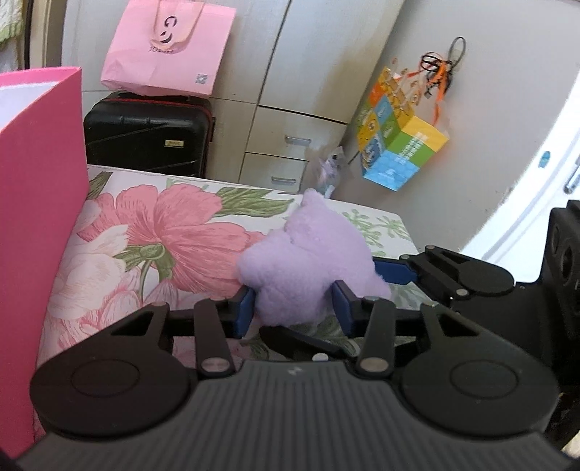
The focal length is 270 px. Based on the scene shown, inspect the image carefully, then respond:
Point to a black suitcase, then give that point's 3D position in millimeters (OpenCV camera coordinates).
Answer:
(148, 134), at (-358, -221, 578)

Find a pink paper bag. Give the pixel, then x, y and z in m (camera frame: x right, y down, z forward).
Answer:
[168, 47], at (-0.311, -0.440, 0.519)

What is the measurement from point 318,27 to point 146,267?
819 mm

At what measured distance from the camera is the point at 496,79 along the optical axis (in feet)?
1.211

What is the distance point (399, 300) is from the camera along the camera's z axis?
0.721 ft

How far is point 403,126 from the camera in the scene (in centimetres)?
48.9

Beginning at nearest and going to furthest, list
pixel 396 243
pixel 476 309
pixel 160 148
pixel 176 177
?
pixel 476 309 → pixel 176 177 → pixel 396 243 → pixel 160 148

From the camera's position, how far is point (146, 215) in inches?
7.69

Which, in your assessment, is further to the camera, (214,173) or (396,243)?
(214,173)

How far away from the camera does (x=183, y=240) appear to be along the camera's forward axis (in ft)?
0.634

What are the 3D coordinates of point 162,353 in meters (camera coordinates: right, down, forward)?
(-0.034, 0.034, 0.058)

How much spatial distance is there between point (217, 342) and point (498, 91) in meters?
0.597

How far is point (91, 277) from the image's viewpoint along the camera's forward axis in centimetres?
14.2

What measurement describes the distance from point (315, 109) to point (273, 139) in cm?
18.4

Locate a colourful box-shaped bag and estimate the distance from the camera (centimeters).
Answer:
(398,145), 52.6 centimeters

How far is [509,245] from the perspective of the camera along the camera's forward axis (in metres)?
0.449

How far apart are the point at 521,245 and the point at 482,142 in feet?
0.860

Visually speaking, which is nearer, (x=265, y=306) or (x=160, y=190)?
(x=265, y=306)

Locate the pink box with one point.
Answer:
(40, 203)

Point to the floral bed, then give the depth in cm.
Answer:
[163,232], 19.1 cm

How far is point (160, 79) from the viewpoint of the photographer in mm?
546

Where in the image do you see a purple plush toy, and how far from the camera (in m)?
(308, 265), 0.149 m

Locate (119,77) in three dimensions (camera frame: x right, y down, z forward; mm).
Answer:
(-441, -370, 506)
